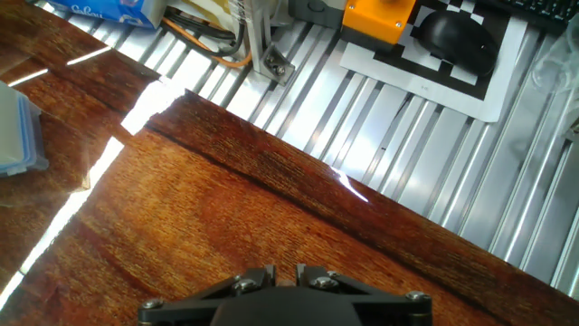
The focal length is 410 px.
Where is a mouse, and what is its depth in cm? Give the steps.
Pixel: (453, 36)
Edge pixels: (423, 22), (496, 57)
Size in pixels = sqrt((496 - 423)^2 + (57 - 22)^2) = 81 px
Actual size ≈ 10.1 cm
Distance = focal length * actual size / size in pixels = 410 * 10.1 / 81 = 51.1 cm
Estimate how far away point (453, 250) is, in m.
0.473
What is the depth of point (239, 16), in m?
0.412
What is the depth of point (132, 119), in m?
0.501
